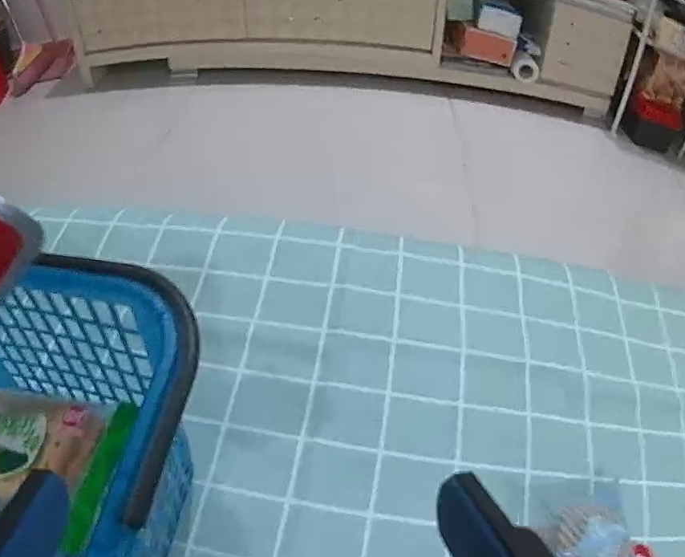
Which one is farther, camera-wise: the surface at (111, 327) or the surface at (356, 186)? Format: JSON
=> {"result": "surface at (356, 186)"}
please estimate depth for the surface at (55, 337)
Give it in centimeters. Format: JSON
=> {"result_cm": 19.8}
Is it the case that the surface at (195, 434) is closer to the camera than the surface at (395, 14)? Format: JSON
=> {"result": true}
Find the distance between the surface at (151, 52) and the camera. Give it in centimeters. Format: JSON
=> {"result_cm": 132.0}
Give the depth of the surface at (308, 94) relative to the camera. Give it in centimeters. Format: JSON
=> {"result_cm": 133.6}
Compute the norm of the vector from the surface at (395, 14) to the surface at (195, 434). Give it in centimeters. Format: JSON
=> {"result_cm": 128.9}
